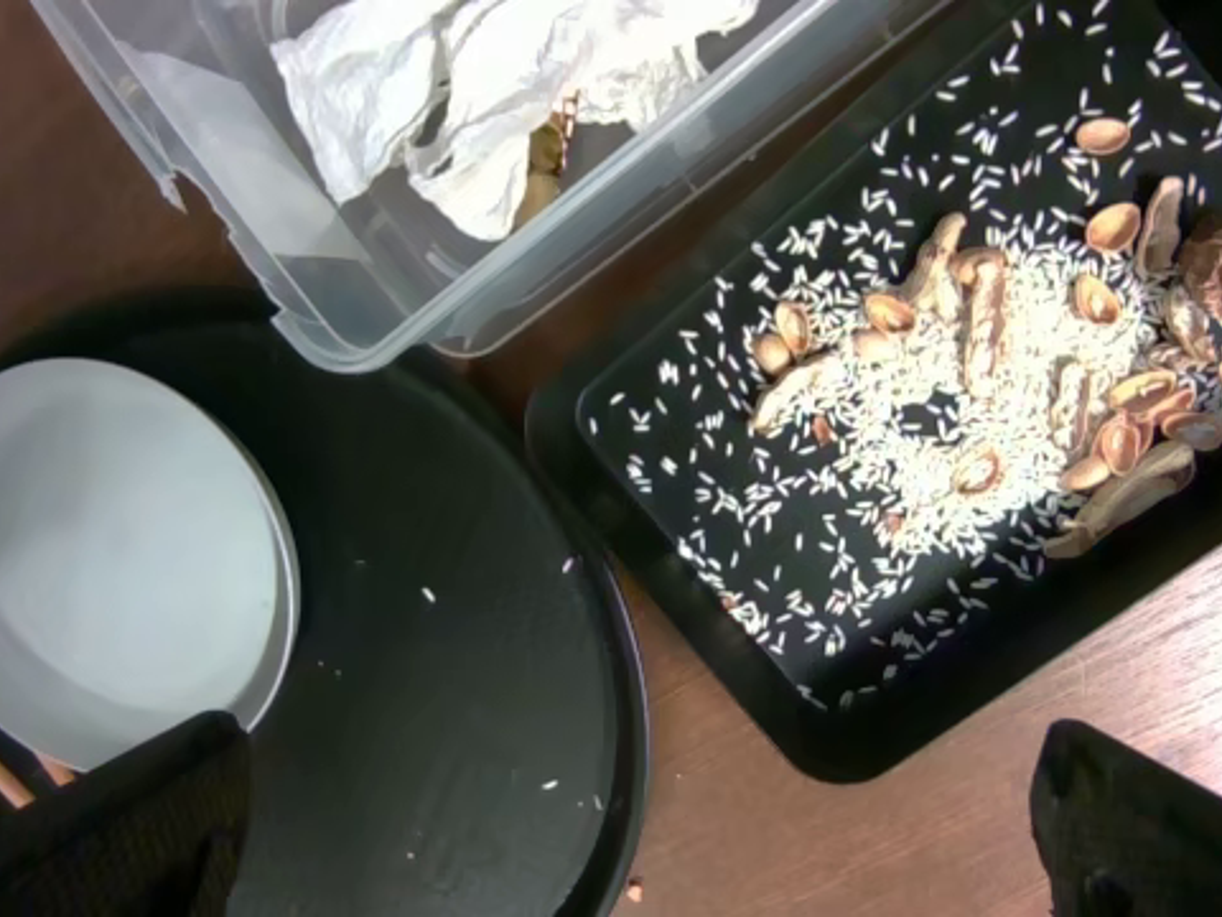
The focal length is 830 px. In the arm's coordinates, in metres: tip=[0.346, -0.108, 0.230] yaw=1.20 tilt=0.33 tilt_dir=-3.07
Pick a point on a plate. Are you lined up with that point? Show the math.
Plate: at (92, 505)
Spot straight below the gripper: (727, 472)
Gap right in the picture ≈ -0.282 m
Gap up in the picture ≈ -0.024 m
Picture right, in the arm's axes = (cos(yaw), sin(yaw)) = (cos(1.20), sin(1.20)) = (0.362, 0.932)
Picture up, in the arm's axes = (-sin(yaw), cos(yaw)) = (-0.932, 0.362)
Move = gap right × picture right + gap up × picture up = -0.282 × (0.362, 0.932) + (-0.024) × (-0.932, 0.362) = (-0.080, -0.272) m
Target = tip + move = (0.346, -0.108) + (-0.080, -0.272) = (0.266, -0.380) m
Distance to move = √((-0.080)² + (-0.272)²) = 0.284 m
Lined up (within 0.02 m)? 0.284 ≥ 0.02, so no
